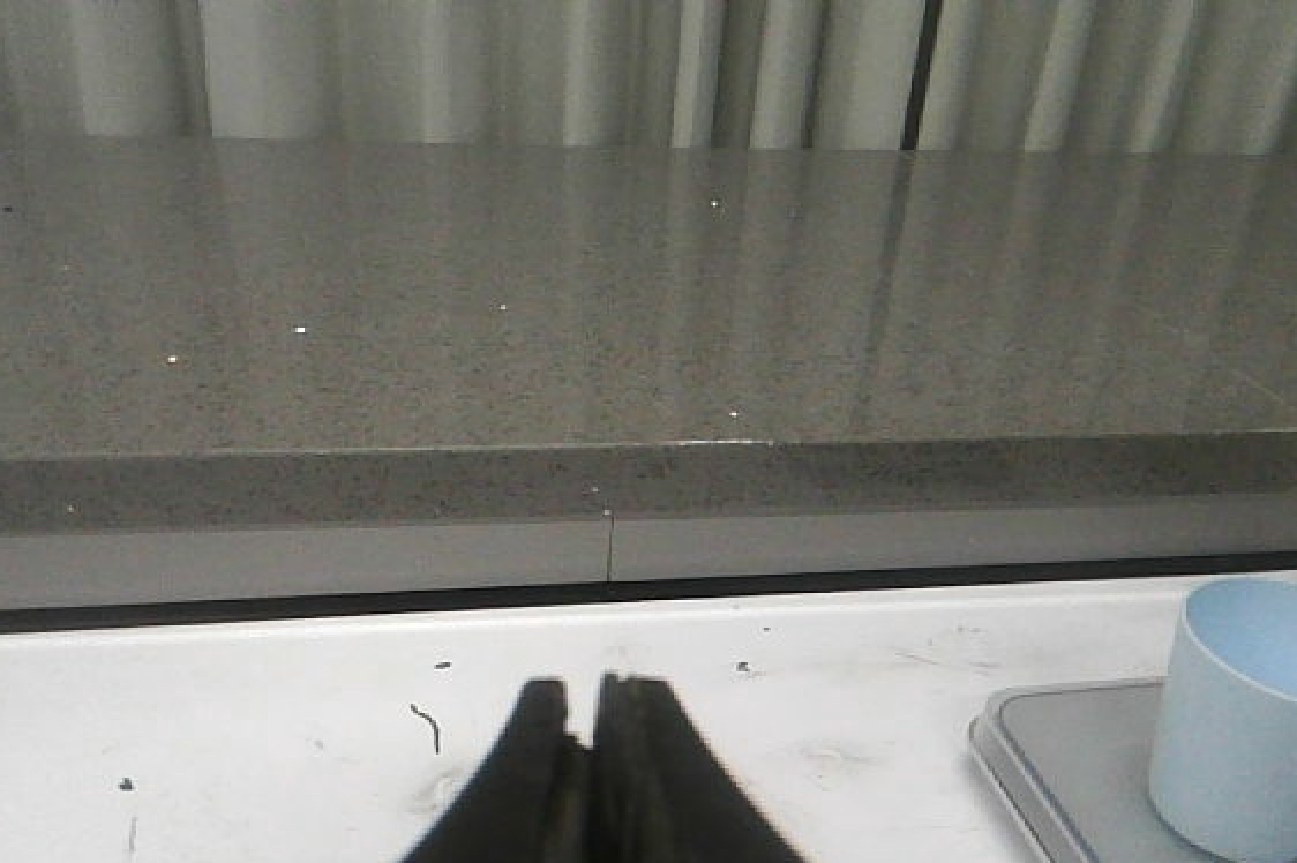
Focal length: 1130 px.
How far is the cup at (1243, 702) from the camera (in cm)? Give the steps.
True size ~ 9.9 cm
Edges: (1243, 578), (1243, 861)
Size in the image = 861 - 578 = 283 px
Depth = focal length * true size / size in the image = 1130 * 9.9 / 283 = 39.5 cm
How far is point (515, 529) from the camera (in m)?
0.573
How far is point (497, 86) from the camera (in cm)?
111.0
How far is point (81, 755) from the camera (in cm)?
48.5
